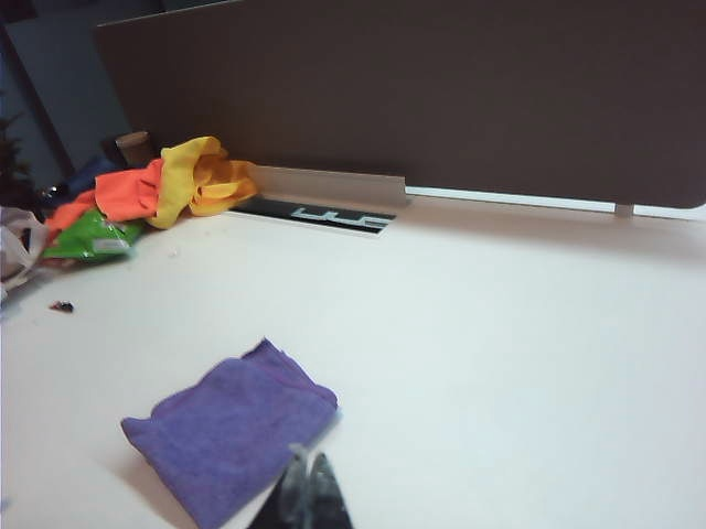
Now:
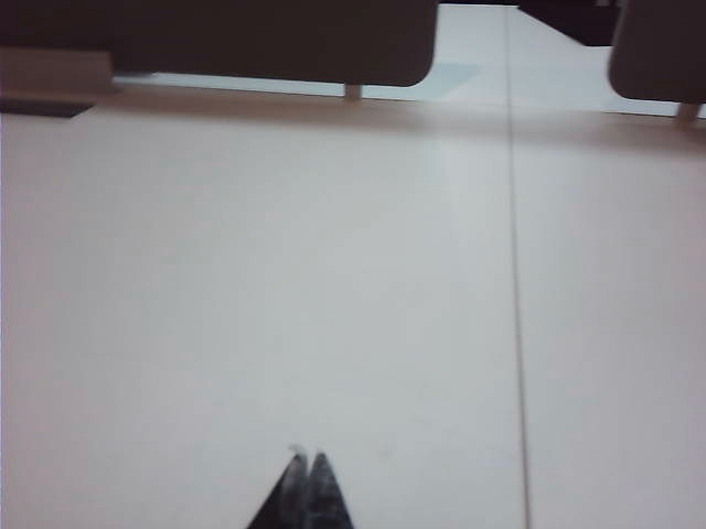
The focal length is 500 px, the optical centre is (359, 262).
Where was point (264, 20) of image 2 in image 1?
[543, 152]
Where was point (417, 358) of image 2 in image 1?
out of view
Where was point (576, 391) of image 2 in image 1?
out of view
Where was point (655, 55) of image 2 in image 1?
out of view
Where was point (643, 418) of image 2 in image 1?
out of view
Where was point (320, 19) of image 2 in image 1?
[599, 151]
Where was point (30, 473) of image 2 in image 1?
out of view
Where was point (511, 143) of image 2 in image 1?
out of view
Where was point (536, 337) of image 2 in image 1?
out of view
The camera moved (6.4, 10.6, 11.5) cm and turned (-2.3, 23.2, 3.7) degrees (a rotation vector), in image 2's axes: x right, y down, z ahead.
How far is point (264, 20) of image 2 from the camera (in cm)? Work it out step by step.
In image 1: (543, 152)
Lens distortion: small
With the camera's turn undone = (543, 152) rotated by (2.3, -23.2, -3.7) degrees = (326, 133)
Disparity in y = 133 - 20 = 113 px
Pixels from centre = 133 - 262 = -129 px
Depth = (focal length * move down - pixels from centre * move ahead) / disparity = (500 * 10.6 - (-129) * 11.5) / 113 = (5300 - (-1483.5)) / 113 = 6783.5 / 113 = 60.0 cm
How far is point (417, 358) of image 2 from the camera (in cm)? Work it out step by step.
In image 1: out of view, so can't triangulate
Depth ~ 28.4 cm
